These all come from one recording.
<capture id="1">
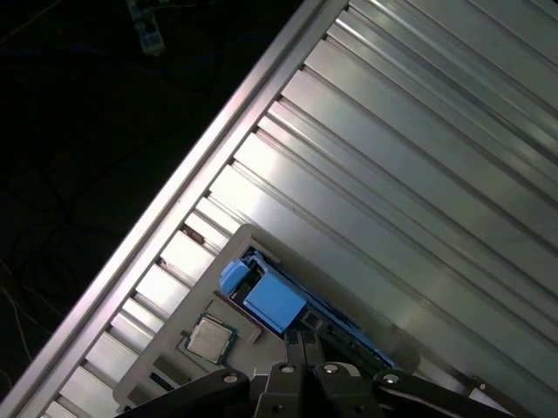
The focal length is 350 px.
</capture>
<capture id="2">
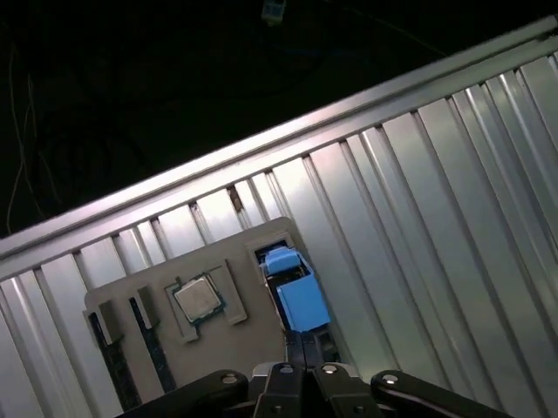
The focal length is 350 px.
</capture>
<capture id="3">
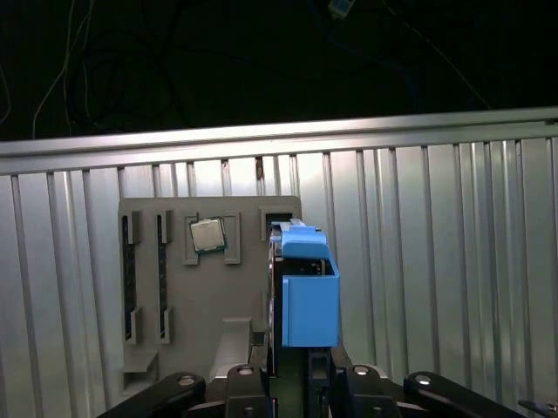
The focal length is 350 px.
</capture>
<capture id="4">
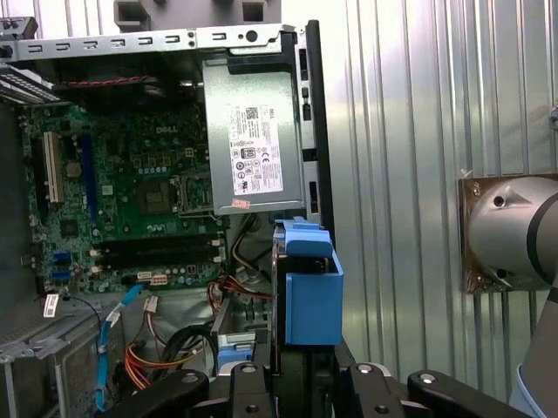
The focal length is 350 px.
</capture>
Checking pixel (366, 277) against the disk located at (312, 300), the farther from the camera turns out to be pixel (366, 277).
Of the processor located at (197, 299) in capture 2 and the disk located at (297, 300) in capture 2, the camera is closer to the disk.
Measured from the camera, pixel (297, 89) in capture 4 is 28.9 centimetres away.
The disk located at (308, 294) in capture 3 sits 11.3 centimetres from the camera.
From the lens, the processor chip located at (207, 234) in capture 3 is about 38.1 centimetres away.
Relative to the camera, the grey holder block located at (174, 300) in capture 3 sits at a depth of 39.4 centimetres.
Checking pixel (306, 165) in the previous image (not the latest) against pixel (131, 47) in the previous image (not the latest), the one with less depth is pixel (306, 165) in the previous image (not the latest).
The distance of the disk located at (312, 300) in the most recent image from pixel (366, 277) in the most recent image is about 37.0 centimetres.
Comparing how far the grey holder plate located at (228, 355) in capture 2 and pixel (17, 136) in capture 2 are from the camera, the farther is pixel (17, 136) in capture 2.
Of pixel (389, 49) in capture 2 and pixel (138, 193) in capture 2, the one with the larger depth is pixel (389, 49) in capture 2.
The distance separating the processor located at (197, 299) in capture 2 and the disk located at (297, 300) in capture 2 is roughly 16.1 centimetres.
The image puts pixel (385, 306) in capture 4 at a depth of 47.3 centimetres.
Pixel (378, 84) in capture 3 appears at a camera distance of 122.7 centimetres.
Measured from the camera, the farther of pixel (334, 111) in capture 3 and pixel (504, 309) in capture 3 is pixel (334, 111) in capture 3.
